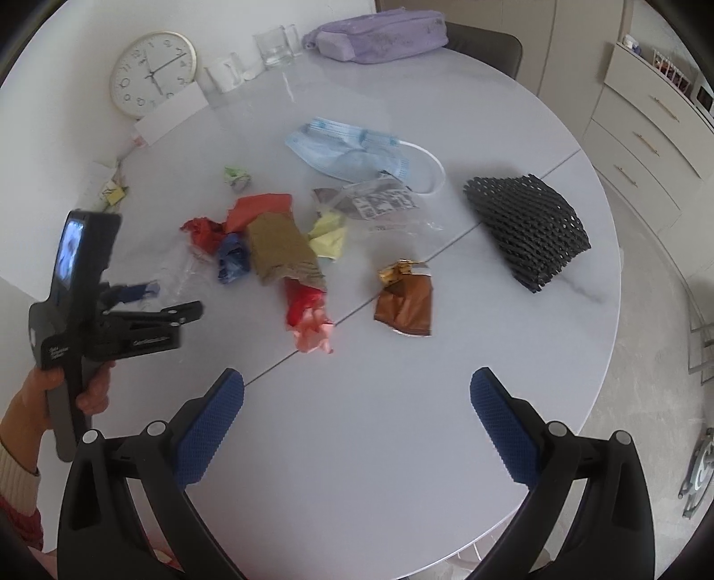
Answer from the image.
Estimate how far from the lens the surface at column 570, row 181 is. The camera is 26.3 cm from the surface at column 570, row 181.
Estimate how far from the lens the surface at column 187, row 214 is. The camera is 32.6 cm from the surface at column 187, row 214.
Estimate how far from the lens the surface at column 519, row 390 is. The camera is 19.2 cm from the surface at column 519, row 390.
Estimate how far from the lens the surface at column 462, row 466 is. The camera is 17.7 cm from the surface at column 462, row 466.
Estimate how far from the lens the surface at column 299, row 226 is. The camera is 28.3 cm from the surface at column 299, row 226.
Estimate how far from the lens the surface at column 481, row 513 is. The camera is 15.6 cm from the surface at column 481, row 513.
